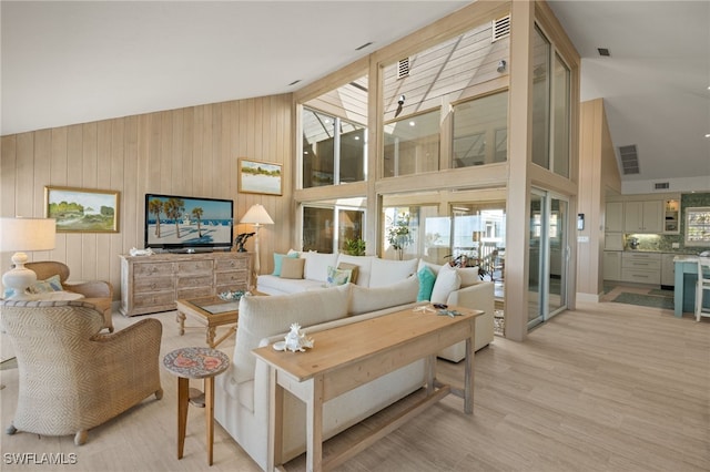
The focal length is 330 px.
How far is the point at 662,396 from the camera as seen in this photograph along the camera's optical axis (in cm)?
273

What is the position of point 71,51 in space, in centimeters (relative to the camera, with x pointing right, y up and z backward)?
(-203, 132, -238)

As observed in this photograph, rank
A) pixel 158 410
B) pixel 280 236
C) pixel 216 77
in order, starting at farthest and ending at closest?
pixel 280 236, pixel 216 77, pixel 158 410

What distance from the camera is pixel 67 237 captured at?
4734 millimetres

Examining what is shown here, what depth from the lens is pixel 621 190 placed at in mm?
8922

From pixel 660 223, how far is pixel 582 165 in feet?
12.1

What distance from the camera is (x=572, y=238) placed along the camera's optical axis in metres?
5.61

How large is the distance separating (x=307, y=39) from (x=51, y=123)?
136 inches

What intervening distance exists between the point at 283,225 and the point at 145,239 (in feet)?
8.70

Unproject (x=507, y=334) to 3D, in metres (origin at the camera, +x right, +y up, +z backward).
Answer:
(1.90, -1.22, -4.14)

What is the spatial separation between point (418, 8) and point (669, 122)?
576 cm

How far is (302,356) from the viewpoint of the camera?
60.6 inches

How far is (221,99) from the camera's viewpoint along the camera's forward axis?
19.4 ft

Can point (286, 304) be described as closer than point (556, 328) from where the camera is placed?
Yes

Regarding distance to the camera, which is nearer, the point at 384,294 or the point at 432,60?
the point at 384,294

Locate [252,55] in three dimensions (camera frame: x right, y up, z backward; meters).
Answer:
(-1.29, 2.27, -4.18)

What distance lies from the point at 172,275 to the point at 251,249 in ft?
5.86

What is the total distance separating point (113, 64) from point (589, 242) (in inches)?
303

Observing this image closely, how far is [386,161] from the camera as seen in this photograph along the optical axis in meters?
5.75

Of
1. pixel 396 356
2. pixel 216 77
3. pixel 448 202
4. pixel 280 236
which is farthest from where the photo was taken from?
pixel 280 236

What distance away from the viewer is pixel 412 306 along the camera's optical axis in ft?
8.56

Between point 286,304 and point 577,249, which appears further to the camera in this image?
point 577,249

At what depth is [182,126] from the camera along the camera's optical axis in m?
5.74
